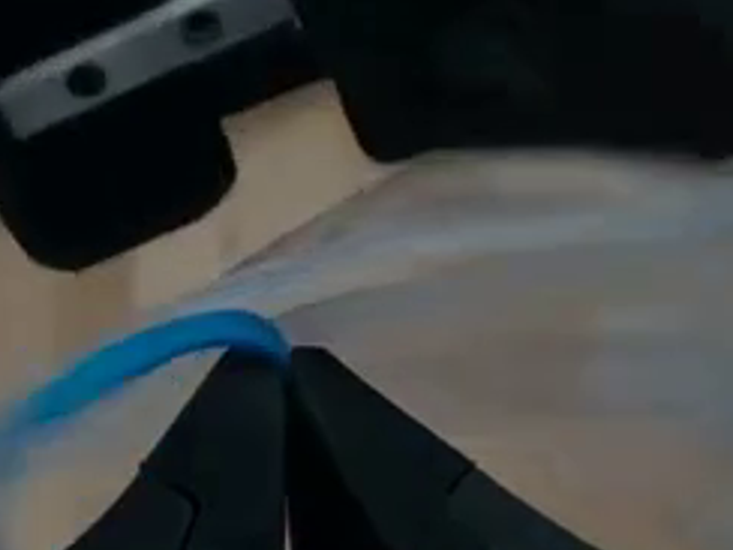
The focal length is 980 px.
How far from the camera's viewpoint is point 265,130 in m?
0.504

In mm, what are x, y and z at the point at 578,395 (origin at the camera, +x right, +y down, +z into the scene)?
(74, 43, 378)

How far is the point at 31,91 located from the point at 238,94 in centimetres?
3.6

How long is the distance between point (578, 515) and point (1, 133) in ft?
0.856

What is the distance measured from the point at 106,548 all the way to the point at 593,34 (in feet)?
0.263

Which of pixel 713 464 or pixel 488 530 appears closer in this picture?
pixel 488 530

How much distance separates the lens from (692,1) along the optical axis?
0.099m

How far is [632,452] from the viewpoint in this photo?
0.362m

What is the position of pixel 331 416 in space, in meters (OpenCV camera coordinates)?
(-0.003, 0.012, 0.087)

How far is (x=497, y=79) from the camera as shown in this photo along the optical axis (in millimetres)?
139

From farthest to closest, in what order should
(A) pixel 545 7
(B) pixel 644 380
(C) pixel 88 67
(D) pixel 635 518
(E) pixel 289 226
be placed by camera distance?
1. (E) pixel 289 226
2. (B) pixel 644 380
3. (D) pixel 635 518
4. (C) pixel 88 67
5. (A) pixel 545 7

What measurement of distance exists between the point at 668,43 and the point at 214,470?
0.208 ft

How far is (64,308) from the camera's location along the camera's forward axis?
1.521 ft

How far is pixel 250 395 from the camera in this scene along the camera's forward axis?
3.56 inches

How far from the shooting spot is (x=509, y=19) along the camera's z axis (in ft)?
0.420

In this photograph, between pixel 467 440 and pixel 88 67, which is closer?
pixel 88 67

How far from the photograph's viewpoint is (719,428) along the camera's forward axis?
360 mm
